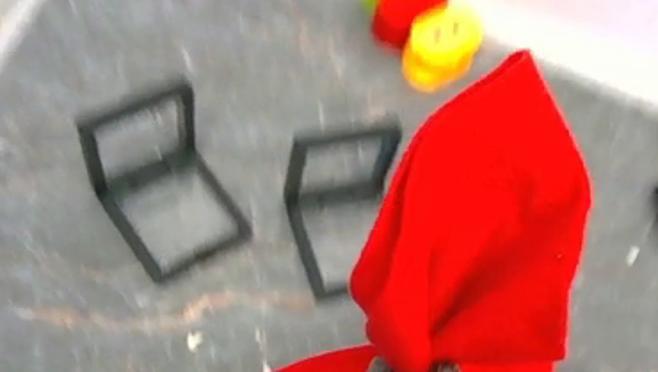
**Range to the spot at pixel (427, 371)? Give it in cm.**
13.3 cm

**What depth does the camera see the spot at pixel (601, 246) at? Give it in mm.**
556 mm

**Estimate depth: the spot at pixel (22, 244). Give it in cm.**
48.6 cm

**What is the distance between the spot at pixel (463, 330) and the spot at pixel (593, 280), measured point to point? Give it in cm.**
43.6 cm

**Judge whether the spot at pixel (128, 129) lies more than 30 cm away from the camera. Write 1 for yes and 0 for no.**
1

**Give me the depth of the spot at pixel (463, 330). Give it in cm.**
13.9 cm

